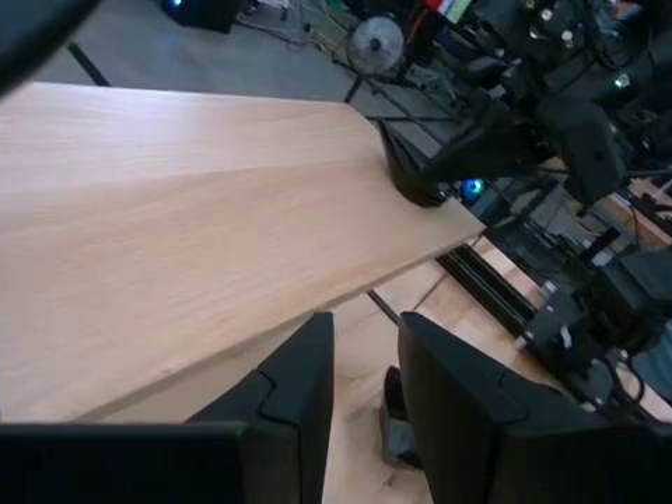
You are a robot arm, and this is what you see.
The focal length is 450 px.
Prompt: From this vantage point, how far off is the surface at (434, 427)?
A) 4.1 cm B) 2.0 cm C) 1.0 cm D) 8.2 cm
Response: D

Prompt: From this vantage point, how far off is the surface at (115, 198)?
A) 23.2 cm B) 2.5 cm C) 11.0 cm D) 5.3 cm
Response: A

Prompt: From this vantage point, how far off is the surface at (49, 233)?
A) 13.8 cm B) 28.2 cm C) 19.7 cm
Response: C

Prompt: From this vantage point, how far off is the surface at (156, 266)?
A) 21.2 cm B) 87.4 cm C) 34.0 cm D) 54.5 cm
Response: A

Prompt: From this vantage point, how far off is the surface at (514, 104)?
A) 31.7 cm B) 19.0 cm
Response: A

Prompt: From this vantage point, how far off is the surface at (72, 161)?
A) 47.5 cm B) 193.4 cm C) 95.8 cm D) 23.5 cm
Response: D

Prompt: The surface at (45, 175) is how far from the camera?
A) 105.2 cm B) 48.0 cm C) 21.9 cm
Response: C

